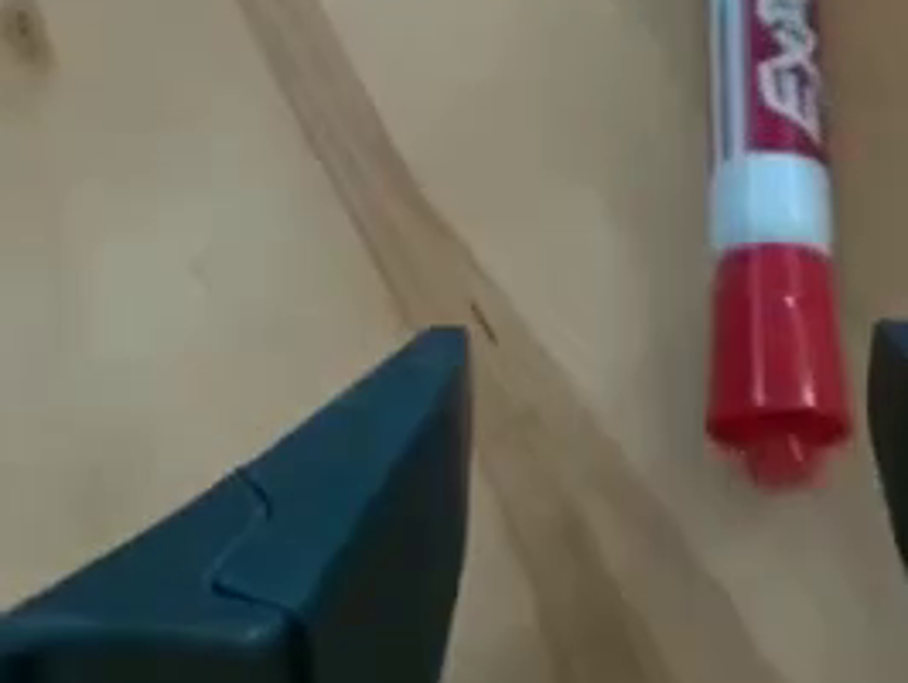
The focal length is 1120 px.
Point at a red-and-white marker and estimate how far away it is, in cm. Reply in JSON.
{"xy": [779, 418], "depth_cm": 13.6}
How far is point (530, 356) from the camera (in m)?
0.16
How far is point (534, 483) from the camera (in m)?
0.15
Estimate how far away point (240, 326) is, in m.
0.16
